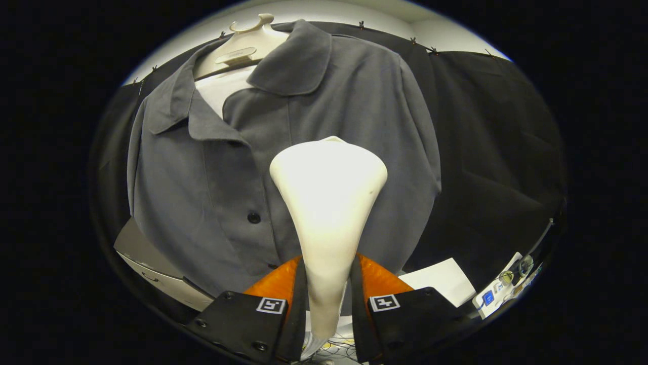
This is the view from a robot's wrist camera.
Checking the spot at pixel (453, 176) against the spot at pixel (223, 103), the farther from the camera turns out to be the spot at pixel (453, 176).
The spot at pixel (311, 131) sits 16.3 centimeters from the camera.
The depth of the spot at pixel (453, 143) exceeds that of the spot at pixel (235, 155) by 58.8 centimeters.
Going straight from the spot at pixel (311, 131) to the spot at pixel (195, 228) covers 22.1 centimeters.
Looking through the camera, the spot at pixel (341, 98) is about 15.7 centimeters away.
The spot at pixel (195, 228) lies at roughly 16.6 centimeters from the camera.
The segment joining the spot at pixel (223, 103) and the spot at pixel (235, 155) has a length of 8.4 centimeters.
